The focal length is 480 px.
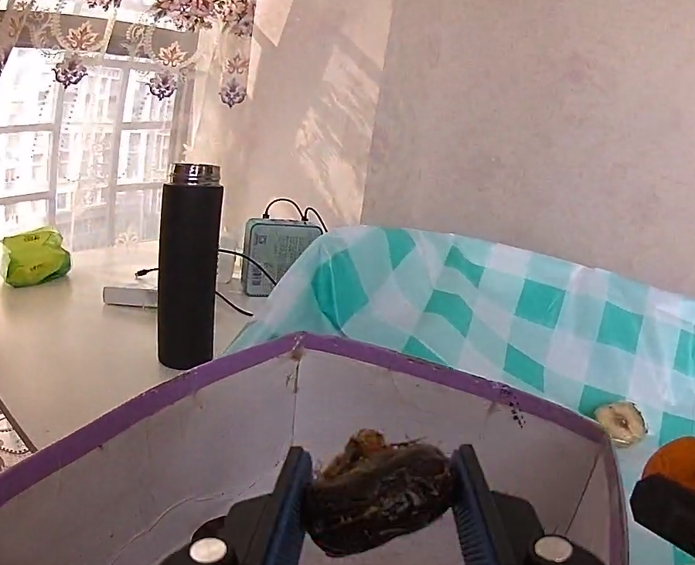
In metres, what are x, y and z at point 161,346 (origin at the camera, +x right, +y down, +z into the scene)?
(-0.210, 0.067, 0.504)

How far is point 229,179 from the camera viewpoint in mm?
1129

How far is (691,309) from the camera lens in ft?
1.686

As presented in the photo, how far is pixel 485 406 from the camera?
0.323 metres

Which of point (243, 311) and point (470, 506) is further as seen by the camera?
point (243, 311)

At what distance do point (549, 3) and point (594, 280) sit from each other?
0.709m

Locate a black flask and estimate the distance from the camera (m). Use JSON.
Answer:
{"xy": [189, 268], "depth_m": 0.480}

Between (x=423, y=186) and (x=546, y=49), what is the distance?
443mm

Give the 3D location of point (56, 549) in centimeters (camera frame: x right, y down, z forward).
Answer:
(-16.5, 13.8, 19.5)

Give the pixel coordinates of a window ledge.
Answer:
(76, 330)

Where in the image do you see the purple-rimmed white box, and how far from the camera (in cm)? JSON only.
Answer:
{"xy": [409, 369], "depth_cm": 34.8}

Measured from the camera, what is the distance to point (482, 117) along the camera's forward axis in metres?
1.013

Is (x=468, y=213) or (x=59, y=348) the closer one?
(x=59, y=348)

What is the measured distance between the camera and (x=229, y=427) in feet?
1.061

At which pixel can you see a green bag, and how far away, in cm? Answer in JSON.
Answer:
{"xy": [35, 256], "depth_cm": 71.6}

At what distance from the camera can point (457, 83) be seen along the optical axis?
103.1 cm

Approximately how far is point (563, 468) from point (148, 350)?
46.4 cm

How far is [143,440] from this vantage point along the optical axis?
257 mm

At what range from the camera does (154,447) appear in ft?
0.868

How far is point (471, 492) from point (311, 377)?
0.290m

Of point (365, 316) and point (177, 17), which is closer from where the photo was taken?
point (365, 316)
